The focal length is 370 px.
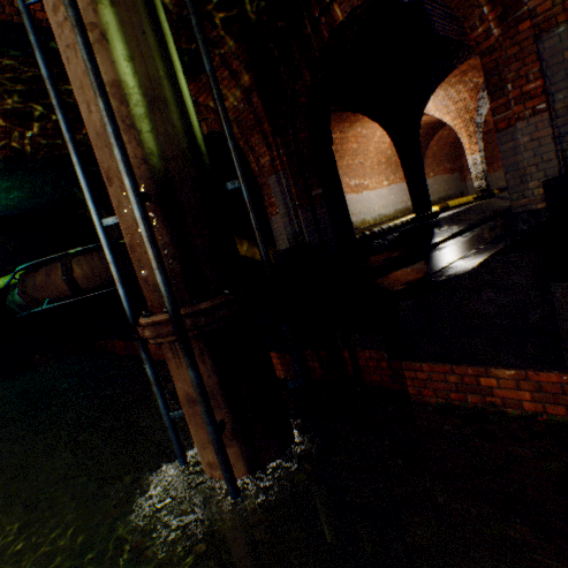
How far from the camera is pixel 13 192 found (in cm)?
1214

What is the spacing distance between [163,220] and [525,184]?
4.47 m

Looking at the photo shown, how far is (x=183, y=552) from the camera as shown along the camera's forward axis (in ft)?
26.6

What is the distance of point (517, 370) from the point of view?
3.13m

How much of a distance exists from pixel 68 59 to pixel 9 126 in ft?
20.1

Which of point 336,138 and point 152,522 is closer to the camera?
point 152,522

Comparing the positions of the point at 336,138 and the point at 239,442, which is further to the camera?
the point at 336,138

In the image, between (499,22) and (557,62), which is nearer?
(557,62)

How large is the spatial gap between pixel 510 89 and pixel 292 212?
168 inches

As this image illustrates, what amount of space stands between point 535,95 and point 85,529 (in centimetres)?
1378

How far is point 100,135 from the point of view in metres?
3.31

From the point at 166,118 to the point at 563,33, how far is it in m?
4.21

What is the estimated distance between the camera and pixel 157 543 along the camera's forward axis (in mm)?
8739

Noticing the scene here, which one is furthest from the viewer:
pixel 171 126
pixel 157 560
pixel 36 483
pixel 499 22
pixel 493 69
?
pixel 36 483

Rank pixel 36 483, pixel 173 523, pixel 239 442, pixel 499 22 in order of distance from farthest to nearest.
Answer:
1. pixel 36 483
2. pixel 173 523
3. pixel 499 22
4. pixel 239 442

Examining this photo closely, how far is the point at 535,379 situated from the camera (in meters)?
3.05

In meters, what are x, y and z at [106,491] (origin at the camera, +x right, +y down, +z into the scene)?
(-5.47, 6.44, 11.78)

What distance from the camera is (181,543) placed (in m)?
8.36

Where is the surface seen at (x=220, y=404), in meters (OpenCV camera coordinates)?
(-0.58, 1.13, 3.48)

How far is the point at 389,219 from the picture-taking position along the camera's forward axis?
18249 mm

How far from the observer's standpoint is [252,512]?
3.60m

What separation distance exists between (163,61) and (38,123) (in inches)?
258

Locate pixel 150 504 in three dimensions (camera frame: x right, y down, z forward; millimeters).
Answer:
(-3556, 5914, 10129)
